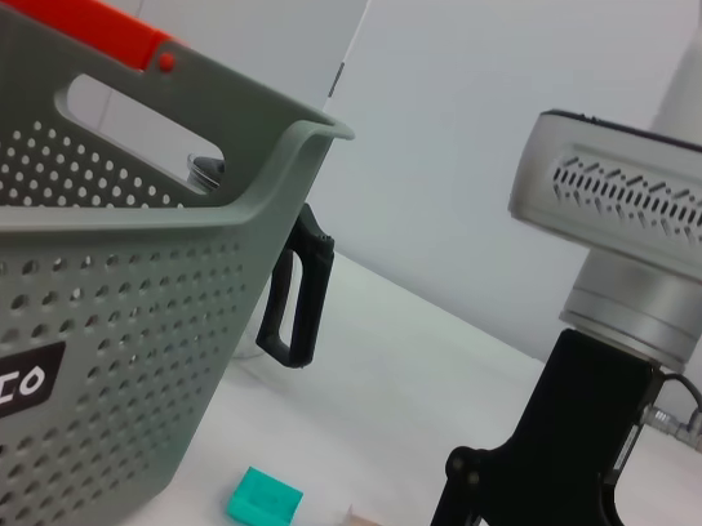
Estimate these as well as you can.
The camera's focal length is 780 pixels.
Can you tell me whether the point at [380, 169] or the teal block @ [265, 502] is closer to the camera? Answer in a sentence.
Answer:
Between the point at [380, 169] and the teal block @ [265, 502], the one more in the foreground is the teal block @ [265, 502].
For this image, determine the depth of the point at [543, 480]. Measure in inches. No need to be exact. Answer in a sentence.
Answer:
Along the camera's viewing axis, the point at [543, 480] is 13in out.
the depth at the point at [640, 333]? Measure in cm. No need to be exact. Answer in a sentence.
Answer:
The z-distance from the camera to the point at [640, 333] is 32cm.
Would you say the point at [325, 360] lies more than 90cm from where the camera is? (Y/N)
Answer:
N
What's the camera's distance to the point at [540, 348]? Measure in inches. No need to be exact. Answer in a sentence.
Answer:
The range from the camera to the point at [540, 348] is 35in.
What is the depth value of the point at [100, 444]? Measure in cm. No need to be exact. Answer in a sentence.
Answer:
The point at [100, 444] lies at roughly 28cm from the camera.
